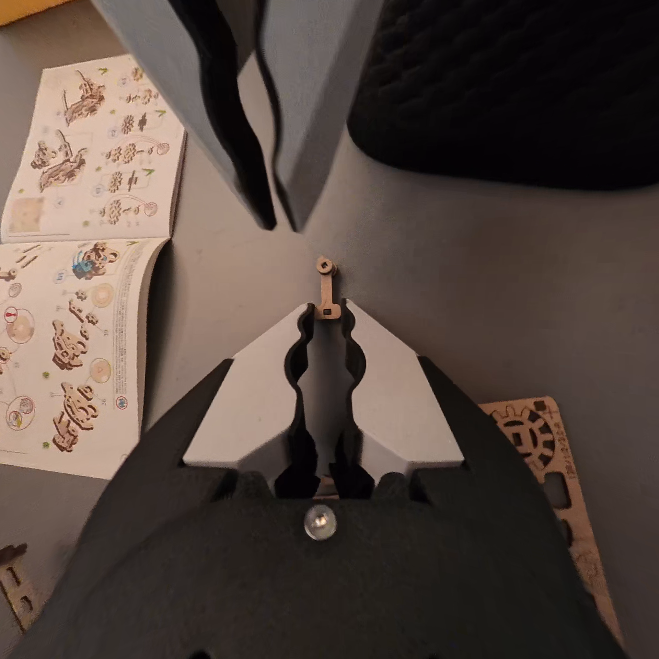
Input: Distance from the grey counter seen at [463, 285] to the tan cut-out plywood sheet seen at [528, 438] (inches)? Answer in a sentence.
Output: Going straight from the tan cut-out plywood sheet seen at [528, 438] to the grey counter seen at [463, 285] covers 3.1 in.
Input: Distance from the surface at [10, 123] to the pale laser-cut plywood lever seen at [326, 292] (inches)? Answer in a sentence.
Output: Going straight from the pale laser-cut plywood lever seen at [326, 292] to the surface at [10, 123] covers 12.2 in.
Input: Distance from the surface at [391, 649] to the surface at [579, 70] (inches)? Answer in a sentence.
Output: Going straight from the surface at [579, 70] to the surface at [391, 649] covers 8.8 in.
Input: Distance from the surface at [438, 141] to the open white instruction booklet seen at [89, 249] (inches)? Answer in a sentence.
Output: Going straight from the open white instruction booklet seen at [89, 249] to the surface at [438, 141] covers 8.8 in.
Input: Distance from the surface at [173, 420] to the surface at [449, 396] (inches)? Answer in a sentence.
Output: Going straight from the surface at [449, 396] to the surface at [173, 420] covers 3.0 in.
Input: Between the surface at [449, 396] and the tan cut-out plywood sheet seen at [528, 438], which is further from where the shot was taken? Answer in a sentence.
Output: Of the tan cut-out plywood sheet seen at [528, 438] and the surface at [449, 396], the one with the larger depth is the tan cut-out plywood sheet seen at [528, 438].
